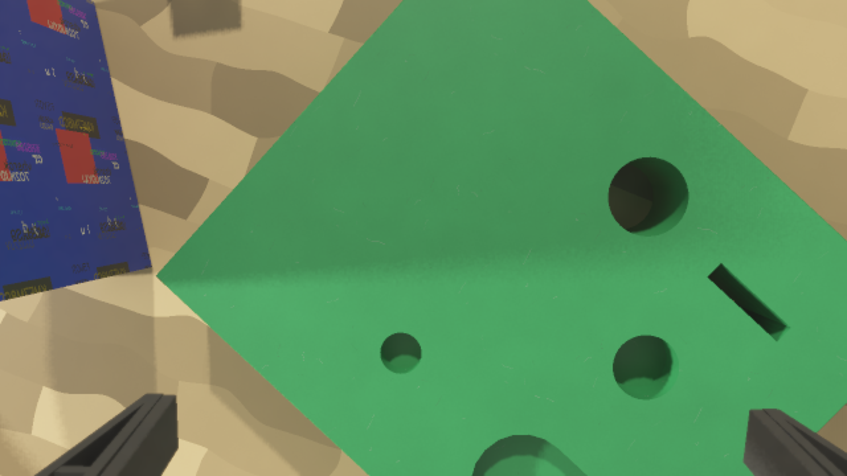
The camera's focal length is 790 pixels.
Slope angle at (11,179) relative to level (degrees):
90
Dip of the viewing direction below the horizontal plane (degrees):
85
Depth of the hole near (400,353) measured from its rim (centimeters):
1.0
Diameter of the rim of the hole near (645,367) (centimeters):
2.4
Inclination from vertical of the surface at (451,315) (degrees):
90
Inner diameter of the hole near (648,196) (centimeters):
2.9
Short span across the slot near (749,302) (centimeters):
0.7
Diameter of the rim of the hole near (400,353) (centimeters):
1.6
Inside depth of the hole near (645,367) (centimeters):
1.9
